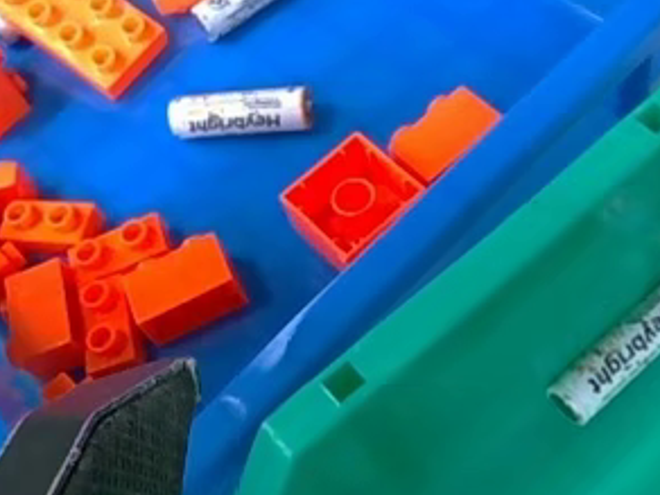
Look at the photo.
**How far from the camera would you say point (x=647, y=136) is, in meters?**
0.191 meters

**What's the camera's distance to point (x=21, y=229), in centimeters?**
28.5 centimeters

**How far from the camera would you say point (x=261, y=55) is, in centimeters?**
31.8 centimeters

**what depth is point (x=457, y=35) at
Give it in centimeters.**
30.3 centimeters

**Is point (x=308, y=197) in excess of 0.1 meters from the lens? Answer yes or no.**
yes

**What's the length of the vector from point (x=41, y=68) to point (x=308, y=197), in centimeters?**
13.2 centimeters

